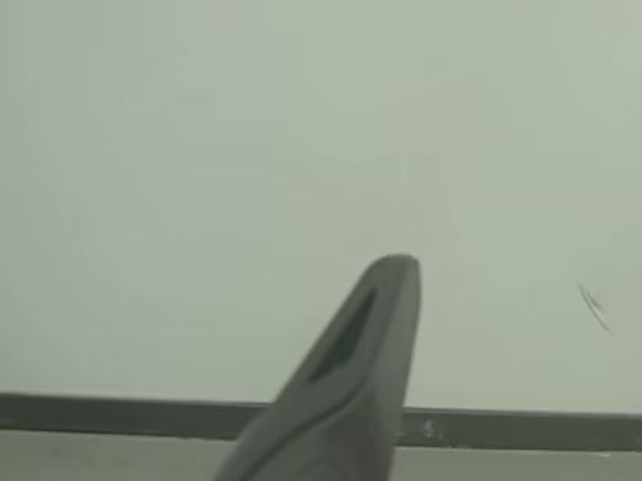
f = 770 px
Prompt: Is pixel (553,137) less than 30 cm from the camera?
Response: no

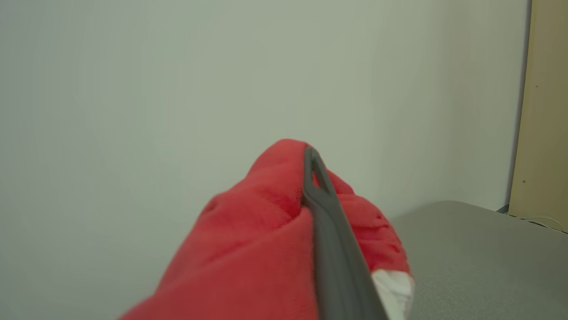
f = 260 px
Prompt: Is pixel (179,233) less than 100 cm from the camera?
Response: yes

